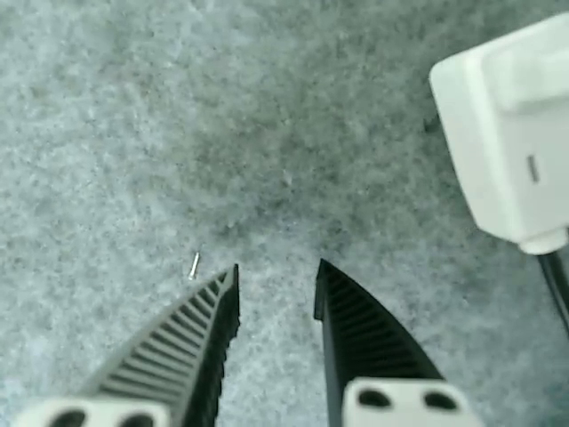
Operator: Is the point at 112,289 more in the foreground than the point at 341,28?
Robot: No.
Operator: Can you tell if the point at 516,169 is closer to the camera than the point at 307,138?
Robot: Yes.
Operator: Camera-to-point at 239,82 range?
Robot: It's roughly 12 cm from the lens.
Operator: In this photo, does the point at 54,203 lie less than 30 cm from the point the shot was taken from?
Robot: Yes.
Operator: What distance separates the point at 239,82 from the point at 112,289?
Robot: It comes to 8 cm.
Operator: Tell me how far into the scene the point at 165,276 sits, measured from the camera.
Robot: Approximately 13 cm.
